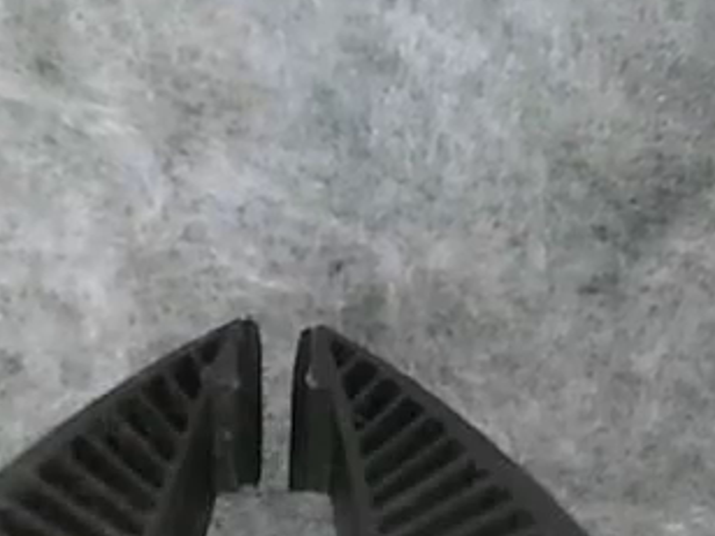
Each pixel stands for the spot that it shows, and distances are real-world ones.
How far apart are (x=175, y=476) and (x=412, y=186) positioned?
0.166 feet

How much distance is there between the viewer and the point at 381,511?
9.8 cm

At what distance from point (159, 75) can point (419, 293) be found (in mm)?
43

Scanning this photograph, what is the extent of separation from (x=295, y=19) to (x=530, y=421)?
0.198 feet

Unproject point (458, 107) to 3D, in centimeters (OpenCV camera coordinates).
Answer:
(1.3, -2.1, 13.4)

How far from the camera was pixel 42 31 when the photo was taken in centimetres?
12.6

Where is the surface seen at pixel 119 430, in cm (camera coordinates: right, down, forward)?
(-2.4, 1.6, 10.6)

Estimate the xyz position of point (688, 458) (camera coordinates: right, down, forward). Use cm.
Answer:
(4.4, 2.5, 14.3)

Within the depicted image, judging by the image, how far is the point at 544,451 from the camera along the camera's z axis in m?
0.14

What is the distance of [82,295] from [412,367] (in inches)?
1.68

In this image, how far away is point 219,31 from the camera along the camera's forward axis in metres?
0.13

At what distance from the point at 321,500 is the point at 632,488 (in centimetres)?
4.1

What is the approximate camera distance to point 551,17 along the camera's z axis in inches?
5.32

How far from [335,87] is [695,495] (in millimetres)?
72

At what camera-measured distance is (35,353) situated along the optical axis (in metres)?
0.13

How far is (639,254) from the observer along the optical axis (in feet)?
0.46

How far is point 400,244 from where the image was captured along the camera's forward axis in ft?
0.44

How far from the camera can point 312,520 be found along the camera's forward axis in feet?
0.45
